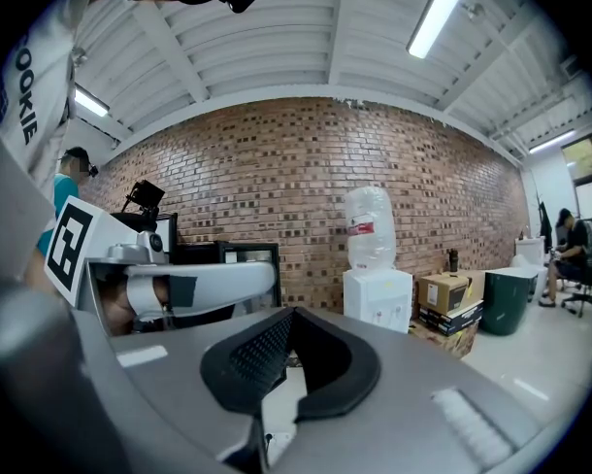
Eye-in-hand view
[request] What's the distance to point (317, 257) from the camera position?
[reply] Approximately 40.8 inches.
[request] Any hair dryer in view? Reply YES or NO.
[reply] NO.
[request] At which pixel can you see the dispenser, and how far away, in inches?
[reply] (377, 295), 23.8 inches
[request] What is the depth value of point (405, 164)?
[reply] Approximately 42.2 inches.
